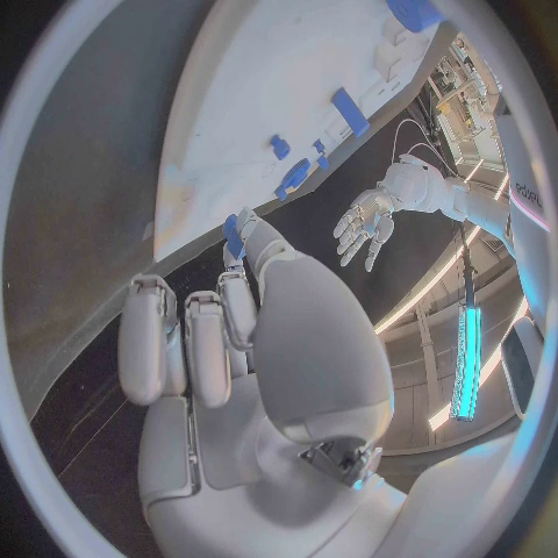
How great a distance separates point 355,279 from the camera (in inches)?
43.43

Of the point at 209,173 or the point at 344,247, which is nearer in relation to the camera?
the point at 209,173

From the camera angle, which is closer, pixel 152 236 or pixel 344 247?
pixel 152 236

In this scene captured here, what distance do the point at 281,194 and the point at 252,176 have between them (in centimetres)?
12.0

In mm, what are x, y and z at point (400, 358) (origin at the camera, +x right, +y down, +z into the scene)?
(2366, 1195, 2218)

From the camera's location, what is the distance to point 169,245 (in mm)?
151

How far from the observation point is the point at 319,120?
0.13 m

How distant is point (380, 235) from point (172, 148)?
0.37 meters

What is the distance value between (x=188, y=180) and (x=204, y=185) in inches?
0.83

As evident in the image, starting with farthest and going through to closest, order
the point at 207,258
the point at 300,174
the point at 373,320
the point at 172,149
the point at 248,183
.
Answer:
the point at 373,320 → the point at 207,258 → the point at 300,174 → the point at 248,183 → the point at 172,149

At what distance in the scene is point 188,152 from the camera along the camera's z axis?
2.38 inches

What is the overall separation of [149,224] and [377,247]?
1.266ft

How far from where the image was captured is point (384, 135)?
0.53 meters

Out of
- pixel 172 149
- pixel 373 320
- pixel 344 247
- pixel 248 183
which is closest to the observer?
pixel 172 149

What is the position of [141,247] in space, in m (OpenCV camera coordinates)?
(-0.119, -0.023, 0.110)

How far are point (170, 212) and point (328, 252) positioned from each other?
40.76 inches

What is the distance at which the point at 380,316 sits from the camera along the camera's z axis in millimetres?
1193

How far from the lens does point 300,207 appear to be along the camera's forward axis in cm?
93.9

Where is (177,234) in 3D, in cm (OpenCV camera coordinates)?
(-10.3, -3.8, 14.7)

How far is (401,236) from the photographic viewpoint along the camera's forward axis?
930mm

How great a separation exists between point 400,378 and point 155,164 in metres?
3.44

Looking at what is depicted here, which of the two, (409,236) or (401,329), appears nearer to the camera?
(409,236)

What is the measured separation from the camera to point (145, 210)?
0.282 feet
